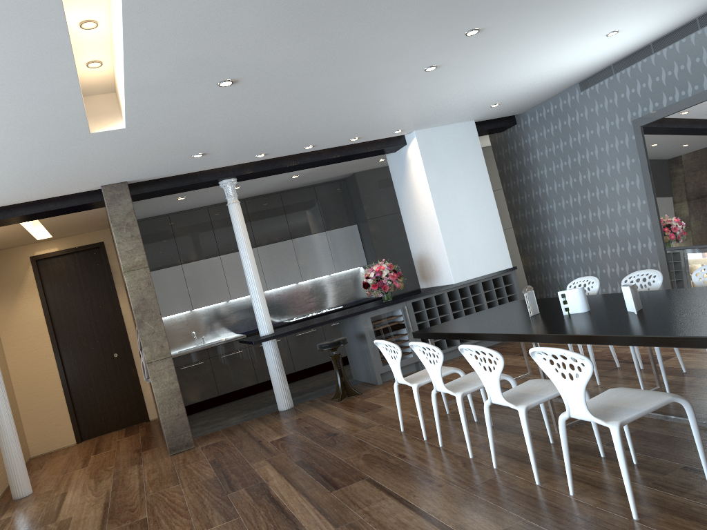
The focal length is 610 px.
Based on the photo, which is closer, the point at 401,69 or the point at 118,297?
the point at 401,69

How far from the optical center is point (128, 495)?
5420 mm

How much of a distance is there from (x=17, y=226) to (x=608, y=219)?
7327 mm

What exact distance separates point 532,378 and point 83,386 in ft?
21.6

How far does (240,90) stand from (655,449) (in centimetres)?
374

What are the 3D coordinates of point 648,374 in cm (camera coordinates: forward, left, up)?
(502, -242, -90)

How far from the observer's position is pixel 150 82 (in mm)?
4109

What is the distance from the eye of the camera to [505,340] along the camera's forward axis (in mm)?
4332

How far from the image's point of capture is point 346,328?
26.6 ft

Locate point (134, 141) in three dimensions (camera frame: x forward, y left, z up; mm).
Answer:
(5330, 1908, 1073)

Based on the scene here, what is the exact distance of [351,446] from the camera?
515 centimetres

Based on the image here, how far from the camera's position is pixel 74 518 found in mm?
5146

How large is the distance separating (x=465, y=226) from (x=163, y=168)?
386cm

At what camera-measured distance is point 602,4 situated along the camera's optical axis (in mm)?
4904

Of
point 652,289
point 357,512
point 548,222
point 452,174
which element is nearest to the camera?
point 357,512

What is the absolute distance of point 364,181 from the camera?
10123 mm

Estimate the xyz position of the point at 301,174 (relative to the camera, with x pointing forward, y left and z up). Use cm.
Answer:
(899, 77, 133)

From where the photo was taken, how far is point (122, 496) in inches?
215

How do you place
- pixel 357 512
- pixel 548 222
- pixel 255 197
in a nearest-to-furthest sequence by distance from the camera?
1. pixel 357 512
2. pixel 548 222
3. pixel 255 197

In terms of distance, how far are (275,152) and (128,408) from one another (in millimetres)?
4762

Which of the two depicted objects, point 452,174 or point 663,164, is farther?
point 452,174

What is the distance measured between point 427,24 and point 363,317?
13.0 ft

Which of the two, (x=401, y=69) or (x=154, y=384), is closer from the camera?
(x=401, y=69)
